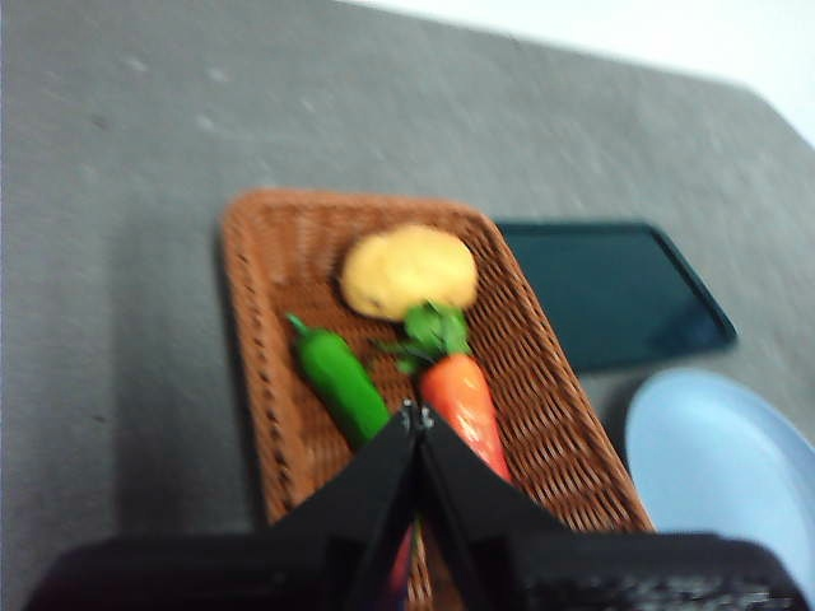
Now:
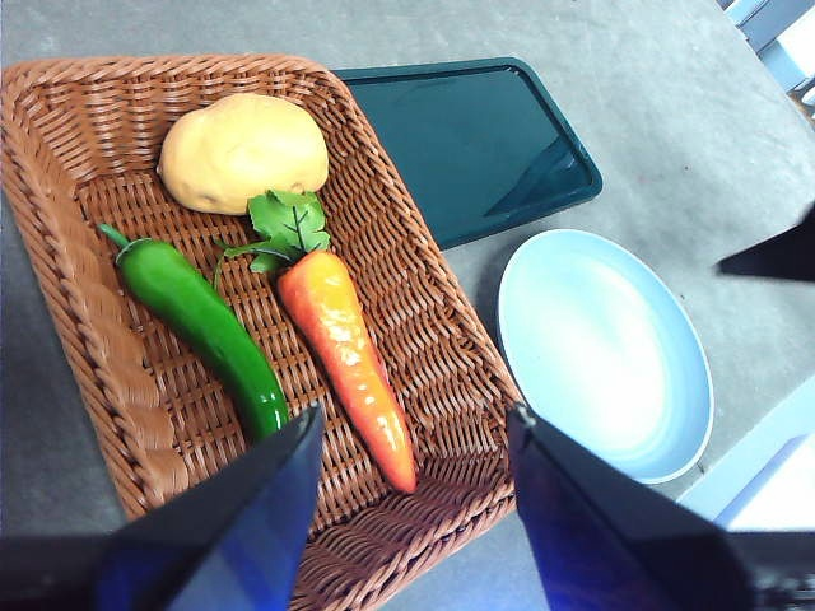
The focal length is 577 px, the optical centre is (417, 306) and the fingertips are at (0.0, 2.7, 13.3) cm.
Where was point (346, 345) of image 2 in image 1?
[477, 445]
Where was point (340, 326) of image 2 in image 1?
[473, 426]
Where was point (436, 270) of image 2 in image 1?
[567, 386]
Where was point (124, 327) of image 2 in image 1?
[291, 399]
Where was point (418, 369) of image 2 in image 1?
[541, 482]
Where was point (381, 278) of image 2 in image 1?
[513, 390]
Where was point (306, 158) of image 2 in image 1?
[458, 279]
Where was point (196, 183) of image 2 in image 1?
[367, 291]
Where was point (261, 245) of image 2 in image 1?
[411, 346]
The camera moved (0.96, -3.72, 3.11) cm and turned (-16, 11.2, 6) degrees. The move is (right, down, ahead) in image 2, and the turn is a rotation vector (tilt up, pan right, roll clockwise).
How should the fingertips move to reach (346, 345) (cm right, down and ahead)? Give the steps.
Same point in image 1: (477, 445)
Lens distortion: small
Without the rotation = (477, 445) rotated by (16, -11.2, -6) degrees = (369, 280)
Parallax in y = 280 - 345 = -65 px
Pixels from centre = 280 - 306 = -26 px
Depth = (focal length * move down - pixels from centre * move ahead) / parallax = (577 * (-3.72) - (-26) * 3.11) / (-65) = (-2146.44 - (-80.86)) / (-65) = -2065.58 / (-65) = 31.8 cm
Right of the camera = (x - centre x) * depth / focal length = (346 - 417) * 31.8 / 577 = -3.9 cm
Down from the camera = (y - centre y) * depth / focal length = (345 - 306) * 31.8 / 577 = 2.1 cm
Offset = (right, down, depth) - fingertips = (-3.9, 2.1, 31.8) - (0.0, 2.7, 13.3) = (-3.9, -0.6, 18.5) cm
Between the fingers? no
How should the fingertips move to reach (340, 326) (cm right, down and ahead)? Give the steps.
Same point in image 1: (473, 426)
Lens distortion: small
Without the rotation = (473, 426) rotated by (16, -11.2, -6) degrees = (363, 262)
Parallax in y = 262 - 326 = -64 px
Pixels from centre = 262 - 306 = -44 px
Depth = (focal length * move down - pixels from centre * move ahead) / parallax = (577 * (-3.72) - (-44) * 3.11) / (-64) = (-2146.44 - (-136.84)) / (-64) = -2009.6 / (-64) = 31.4 cm
Right of the camera = (x - centre x) * depth / focal length = (340 - 417) * 31.4 / 577 = -4.2 cm
Down from the camera = (y - centre y) * depth / focal length = (326 - 306) * 31.4 / 577 = 1.1 cm
Offset = (right, down, depth) - fingertips = (-4.2, 1.1, 31.4) - (0.0, 2.7, 13.3) = (-4.2, -1.6, 18.1) cm
Between the fingers? no
